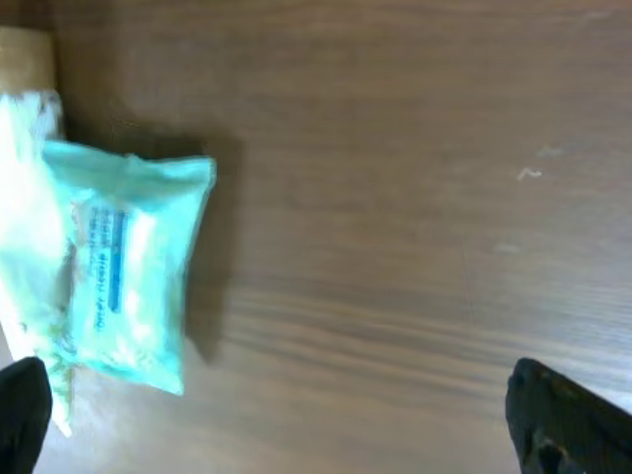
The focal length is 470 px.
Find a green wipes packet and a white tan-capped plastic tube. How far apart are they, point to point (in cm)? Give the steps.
Green wipes packet: pixel (131, 200), depth ≈ 21.3 cm
White tan-capped plastic tube: pixel (0, 99), depth ≈ 21.0 cm
Offset across the image ≈ 7.5 cm
Depth offset = 21.3 − 21.0 = 0.3 cm
Straight-line distance = √(offset across the image² + depth offset²) = √(7.5² + 0.3²) = 7.5 cm
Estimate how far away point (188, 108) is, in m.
0.230
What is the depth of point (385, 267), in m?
0.221
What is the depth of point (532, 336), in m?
0.208
